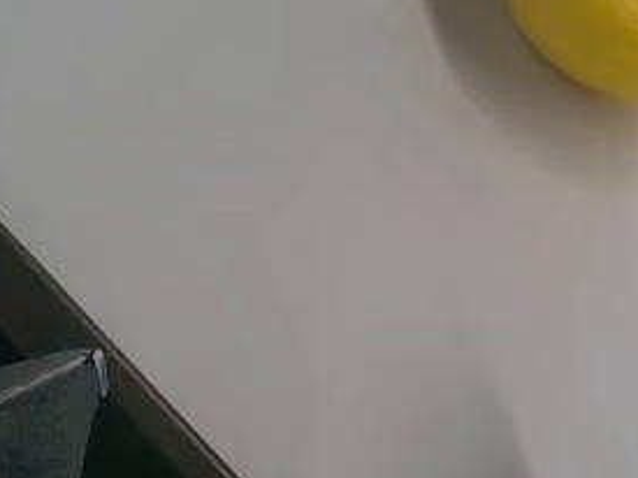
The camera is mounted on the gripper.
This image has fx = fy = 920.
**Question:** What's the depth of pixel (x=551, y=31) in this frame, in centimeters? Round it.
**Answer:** It's about 17 centimeters away.

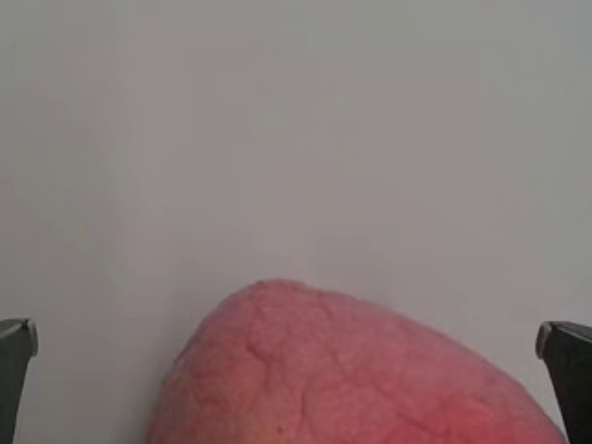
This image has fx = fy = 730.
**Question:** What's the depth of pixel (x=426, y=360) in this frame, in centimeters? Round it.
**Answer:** It's about 9 centimeters away.

